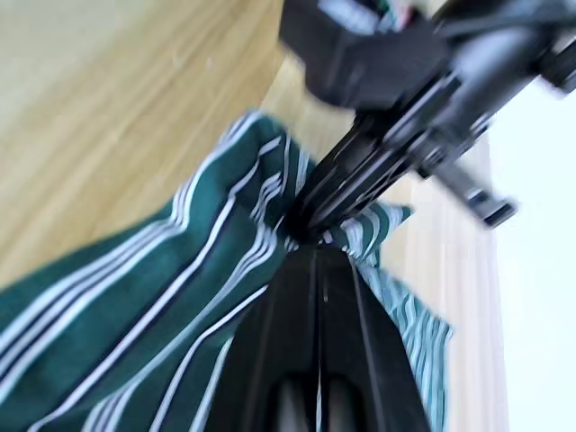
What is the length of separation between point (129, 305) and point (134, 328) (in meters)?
0.011

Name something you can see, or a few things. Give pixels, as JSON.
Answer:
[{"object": "fabric", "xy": [225, 243]}]

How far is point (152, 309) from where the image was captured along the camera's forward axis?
128 millimetres

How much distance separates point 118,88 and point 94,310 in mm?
108

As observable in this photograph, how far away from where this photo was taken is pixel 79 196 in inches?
4.77

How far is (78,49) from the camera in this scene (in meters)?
0.129

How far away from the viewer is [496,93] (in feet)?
0.479

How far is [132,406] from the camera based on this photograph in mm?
119

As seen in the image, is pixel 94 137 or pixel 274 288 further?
pixel 94 137

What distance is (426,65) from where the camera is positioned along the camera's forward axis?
0.122m

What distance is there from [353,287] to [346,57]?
0.086 m

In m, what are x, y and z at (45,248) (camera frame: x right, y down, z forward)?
(-0.101, 0.007, 0.111)

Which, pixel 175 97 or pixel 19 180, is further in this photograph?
pixel 175 97

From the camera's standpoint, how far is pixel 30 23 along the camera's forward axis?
0.383ft

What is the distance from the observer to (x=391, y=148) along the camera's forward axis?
0.469 feet

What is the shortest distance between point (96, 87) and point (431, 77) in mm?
161

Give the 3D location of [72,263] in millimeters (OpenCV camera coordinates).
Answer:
(-91, 13, 112)
